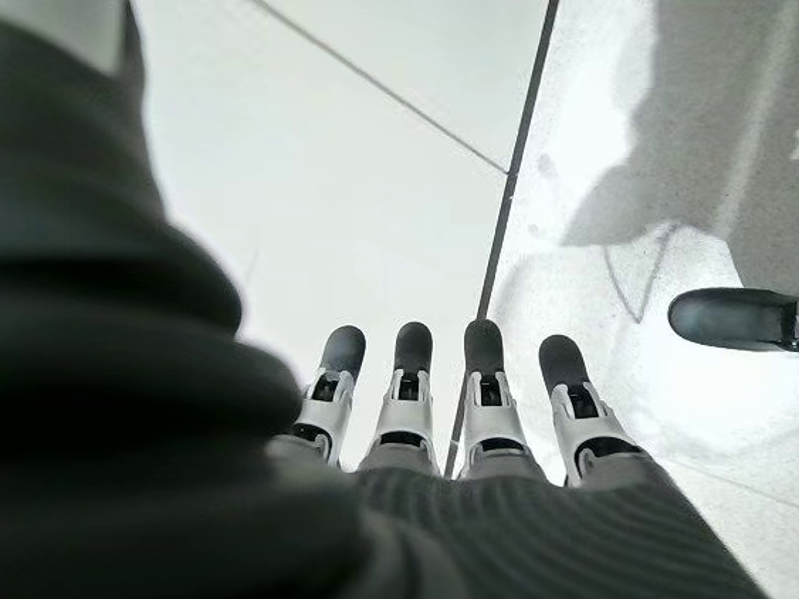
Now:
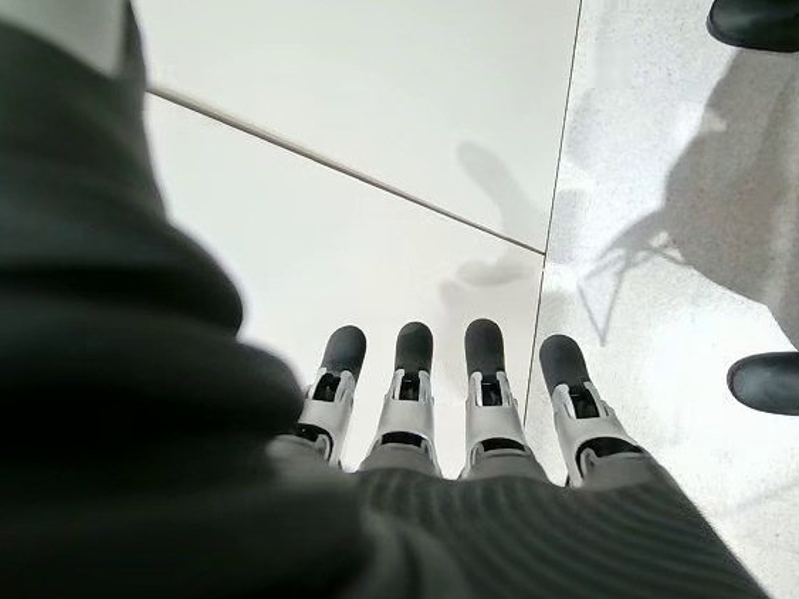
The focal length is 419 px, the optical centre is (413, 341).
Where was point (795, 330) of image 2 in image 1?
[739, 266]
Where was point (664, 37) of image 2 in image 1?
out of view
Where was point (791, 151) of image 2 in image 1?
[761, 86]
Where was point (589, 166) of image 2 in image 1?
[567, 93]
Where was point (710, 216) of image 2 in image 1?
[675, 149]
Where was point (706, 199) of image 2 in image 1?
[673, 131]
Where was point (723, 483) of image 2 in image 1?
[650, 408]
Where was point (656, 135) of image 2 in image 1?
[635, 62]
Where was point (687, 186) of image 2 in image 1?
[657, 117]
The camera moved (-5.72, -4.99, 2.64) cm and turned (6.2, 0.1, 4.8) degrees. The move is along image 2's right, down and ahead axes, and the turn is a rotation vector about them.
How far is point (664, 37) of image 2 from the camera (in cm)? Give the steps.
In image 1: out of view, so can't triangulate
Depth by eye ≈ 51.1 cm
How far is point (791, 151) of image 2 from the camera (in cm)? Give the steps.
In image 1: (761, 86)
Lens distortion: small
Without the rotation = (761, 86) rotated by (-6.2, -0.1, -4.8) degrees = (720, 119)
Disparity in x = 720 − 791 = -71 px
Pixels from centre = 720 − 413 = 307 px
Depth = (focal length × move right − pixels from centre × move ahead) / disparity = (419 × (-5.72) − 307 × 2.64) / (-71) = (-2396.68 − 810.48) / (-71) = -3207.16 / (-71) = 45.2 cm
